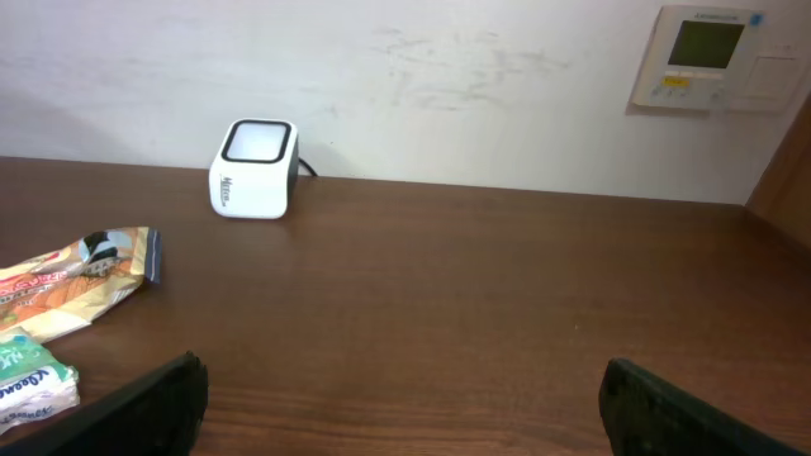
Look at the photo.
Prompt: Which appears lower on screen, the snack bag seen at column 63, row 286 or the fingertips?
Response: The fingertips are lower in the frame.

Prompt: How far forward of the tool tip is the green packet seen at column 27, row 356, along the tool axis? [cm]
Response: Estimated 12.6 centimetres.

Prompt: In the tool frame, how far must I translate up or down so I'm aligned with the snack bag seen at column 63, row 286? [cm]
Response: The gripper's vertical error to the snack bag seen at column 63, row 286, expressed in its own frame, is 10.8 centimetres down.

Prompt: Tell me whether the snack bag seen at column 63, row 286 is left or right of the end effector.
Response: Left, judging by the image.

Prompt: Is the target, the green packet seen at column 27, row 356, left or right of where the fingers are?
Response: Left for the green packet seen at column 27, row 356.

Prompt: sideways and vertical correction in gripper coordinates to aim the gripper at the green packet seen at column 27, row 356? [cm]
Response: The gripper should go 23.7 centimetres to the left and 11.1 centimetres down.

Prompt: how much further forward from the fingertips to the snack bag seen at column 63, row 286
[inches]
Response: 8.0 inches ahead.

